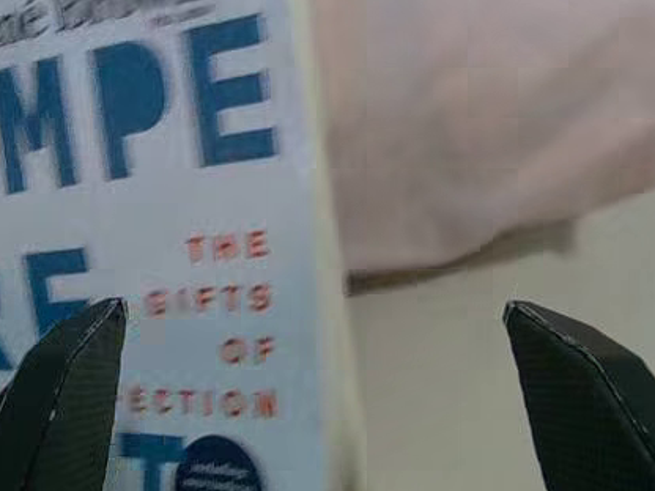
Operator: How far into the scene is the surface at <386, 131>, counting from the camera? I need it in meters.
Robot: 0.248 meters.
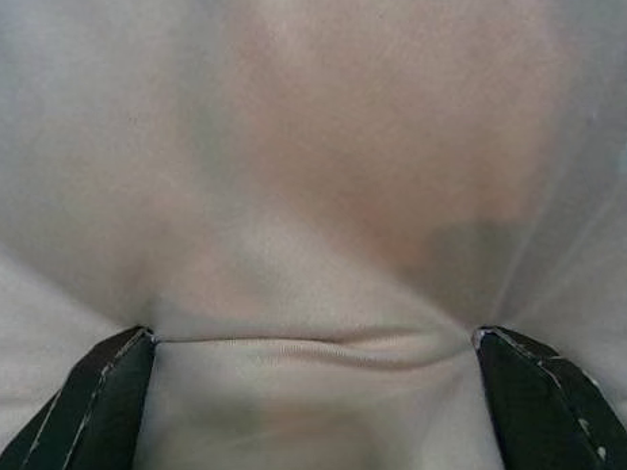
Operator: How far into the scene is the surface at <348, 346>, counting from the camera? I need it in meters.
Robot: 0.103 meters.
